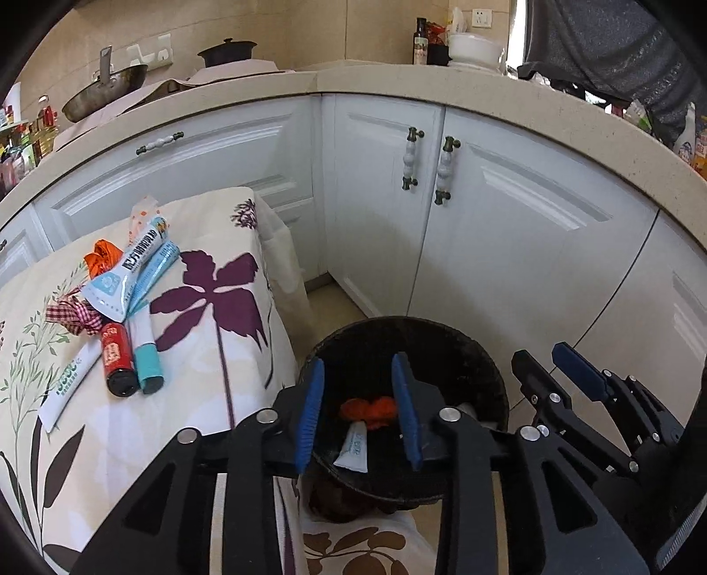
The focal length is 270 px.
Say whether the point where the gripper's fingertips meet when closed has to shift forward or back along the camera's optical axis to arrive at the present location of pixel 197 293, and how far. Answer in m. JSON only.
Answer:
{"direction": "forward", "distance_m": 0.050}

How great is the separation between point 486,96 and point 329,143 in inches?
18.96

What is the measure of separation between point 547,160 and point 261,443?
38.0 cm

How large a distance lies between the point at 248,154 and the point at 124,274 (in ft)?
1.755

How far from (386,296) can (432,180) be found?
14.01 inches

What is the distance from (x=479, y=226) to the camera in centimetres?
38.6

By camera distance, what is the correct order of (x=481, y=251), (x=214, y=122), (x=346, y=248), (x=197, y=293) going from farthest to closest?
(x=346, y=248) > (x=214, y=122) > (x=481, y=251) > (x=197, y=293)

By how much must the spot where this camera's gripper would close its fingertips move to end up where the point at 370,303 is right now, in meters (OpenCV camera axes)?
(0.040, -0.015, 0.679)

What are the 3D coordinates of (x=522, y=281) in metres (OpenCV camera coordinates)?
(0.249, -0.023, 0.353)

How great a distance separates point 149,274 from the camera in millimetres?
181

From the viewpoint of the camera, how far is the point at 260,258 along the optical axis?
0.247 meters

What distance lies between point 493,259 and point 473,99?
245 millimetres

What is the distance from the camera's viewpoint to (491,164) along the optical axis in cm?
31.9

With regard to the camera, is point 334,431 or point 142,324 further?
point 334,431

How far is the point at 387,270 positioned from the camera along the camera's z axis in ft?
2.165

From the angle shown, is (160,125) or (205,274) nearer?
(205,274)

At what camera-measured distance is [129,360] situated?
0.117 meters

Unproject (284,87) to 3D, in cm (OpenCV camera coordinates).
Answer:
(-17.1, -49.5, 48.3)

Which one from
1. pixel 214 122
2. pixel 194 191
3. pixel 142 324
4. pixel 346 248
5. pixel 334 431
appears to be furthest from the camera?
pixel 346 248

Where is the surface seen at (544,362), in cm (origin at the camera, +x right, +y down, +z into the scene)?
(30.6, 10.8, 35.7)

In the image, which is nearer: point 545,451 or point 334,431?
point 545,451

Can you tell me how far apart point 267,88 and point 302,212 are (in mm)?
387

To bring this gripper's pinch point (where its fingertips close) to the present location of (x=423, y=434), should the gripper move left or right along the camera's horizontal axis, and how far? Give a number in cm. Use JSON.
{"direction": "right", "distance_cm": 2.0}

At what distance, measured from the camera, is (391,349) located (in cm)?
41.9

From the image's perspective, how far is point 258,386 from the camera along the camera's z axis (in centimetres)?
13.6

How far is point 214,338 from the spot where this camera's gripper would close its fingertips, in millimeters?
93

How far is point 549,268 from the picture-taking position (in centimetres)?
30.5
